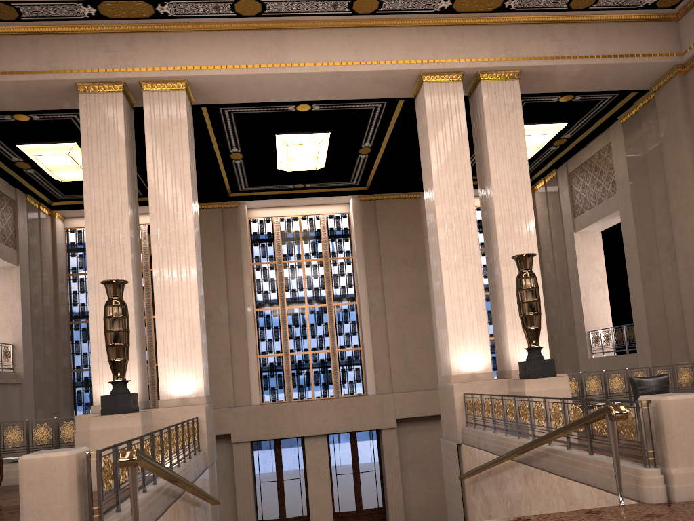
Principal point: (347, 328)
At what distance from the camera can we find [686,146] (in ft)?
35.4

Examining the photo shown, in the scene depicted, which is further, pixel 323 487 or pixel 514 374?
pixel 323 487

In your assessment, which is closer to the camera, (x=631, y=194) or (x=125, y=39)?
(x=125, y=39)

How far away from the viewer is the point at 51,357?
15.4 meters

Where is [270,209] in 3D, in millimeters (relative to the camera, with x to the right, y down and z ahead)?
(-2237, -3461, 17362)

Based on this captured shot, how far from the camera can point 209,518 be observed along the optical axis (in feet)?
28.9

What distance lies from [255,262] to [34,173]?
19.6ft

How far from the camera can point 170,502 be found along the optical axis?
20.7 feet

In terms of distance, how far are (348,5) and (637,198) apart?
7.22 metres

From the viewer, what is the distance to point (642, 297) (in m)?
12.7

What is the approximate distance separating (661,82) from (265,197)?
9.81 meters

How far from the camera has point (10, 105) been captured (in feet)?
33.9

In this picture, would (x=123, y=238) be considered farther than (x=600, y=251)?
No

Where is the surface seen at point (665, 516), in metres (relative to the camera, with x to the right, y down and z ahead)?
(2.27, 1.33, 4.24)

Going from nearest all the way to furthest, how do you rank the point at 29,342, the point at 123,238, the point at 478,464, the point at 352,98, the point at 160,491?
the point at 160,491 < the point at 478,464 < the point at 123,238 < the point at 352,98 < the point at 29,342

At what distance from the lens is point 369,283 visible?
55.3ft

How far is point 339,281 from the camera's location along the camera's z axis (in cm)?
1740

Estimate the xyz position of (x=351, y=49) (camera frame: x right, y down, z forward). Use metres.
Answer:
(0.07, -4.75, 10.15)

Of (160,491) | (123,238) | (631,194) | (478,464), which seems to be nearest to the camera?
(160,491)

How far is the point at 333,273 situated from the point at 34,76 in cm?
941

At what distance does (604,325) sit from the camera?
1533 centimetres

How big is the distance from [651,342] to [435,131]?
21.3 ft

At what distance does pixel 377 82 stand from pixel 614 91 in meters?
4.85
